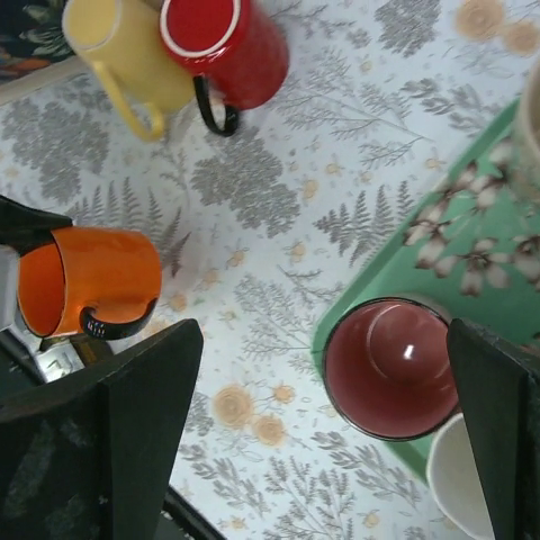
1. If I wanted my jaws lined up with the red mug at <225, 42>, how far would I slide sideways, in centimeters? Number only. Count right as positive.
-7.5
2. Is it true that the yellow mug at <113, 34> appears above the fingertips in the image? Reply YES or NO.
YES
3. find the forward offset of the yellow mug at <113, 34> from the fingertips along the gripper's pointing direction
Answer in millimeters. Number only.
285
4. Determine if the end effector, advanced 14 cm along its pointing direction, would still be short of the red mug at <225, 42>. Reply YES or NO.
YES
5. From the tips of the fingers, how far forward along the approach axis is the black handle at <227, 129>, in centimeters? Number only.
29.2
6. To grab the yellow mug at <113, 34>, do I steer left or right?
left
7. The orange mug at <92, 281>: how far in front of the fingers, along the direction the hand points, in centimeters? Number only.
12.5
